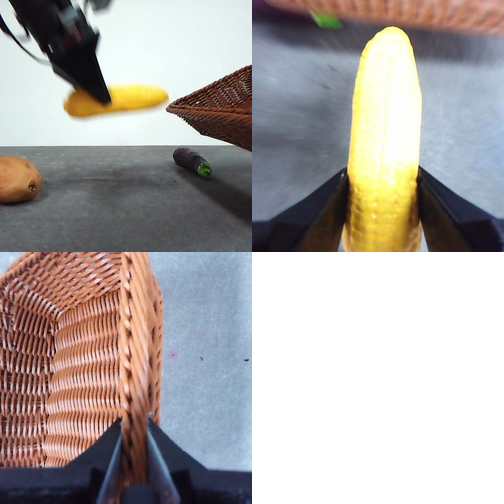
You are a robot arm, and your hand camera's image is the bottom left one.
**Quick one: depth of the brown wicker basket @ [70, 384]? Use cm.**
23.1

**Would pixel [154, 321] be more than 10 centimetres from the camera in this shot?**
Yep

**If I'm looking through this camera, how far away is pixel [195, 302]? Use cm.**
31.7

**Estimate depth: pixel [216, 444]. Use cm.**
27.9

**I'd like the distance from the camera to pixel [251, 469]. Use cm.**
26.4

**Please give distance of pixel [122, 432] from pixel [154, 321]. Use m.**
0.067

